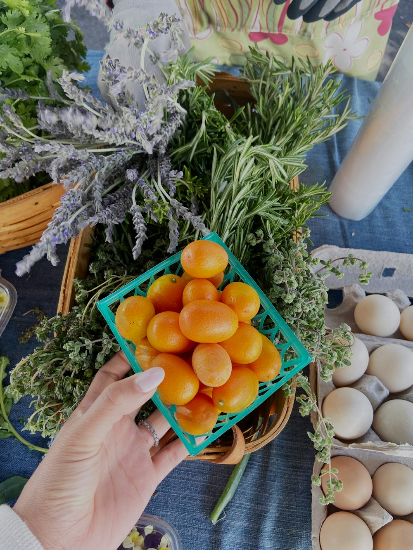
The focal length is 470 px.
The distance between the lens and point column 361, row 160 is 45.1 cm.
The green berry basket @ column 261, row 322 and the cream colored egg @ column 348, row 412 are 11.1 cm apart.
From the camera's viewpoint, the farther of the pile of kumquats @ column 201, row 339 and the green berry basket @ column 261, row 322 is the green berry basket.
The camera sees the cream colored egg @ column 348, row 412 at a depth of 37.7 cm.
